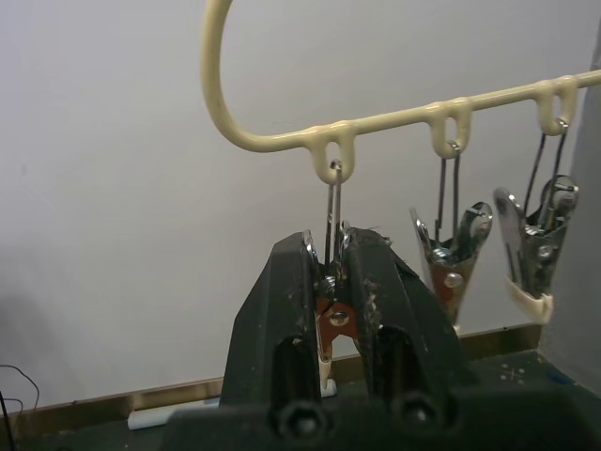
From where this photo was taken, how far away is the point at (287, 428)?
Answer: 5.0 cm
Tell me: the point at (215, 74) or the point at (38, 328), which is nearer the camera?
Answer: the point at (215, 74)
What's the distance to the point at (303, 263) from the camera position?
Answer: 8.4 cm
